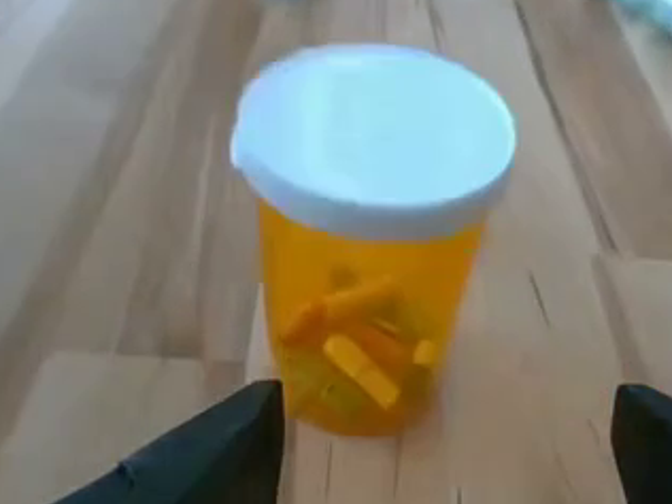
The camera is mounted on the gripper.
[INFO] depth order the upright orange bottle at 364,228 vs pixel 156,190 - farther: pixel 156,190
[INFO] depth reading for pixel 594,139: 227 mm
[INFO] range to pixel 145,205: 196 mm
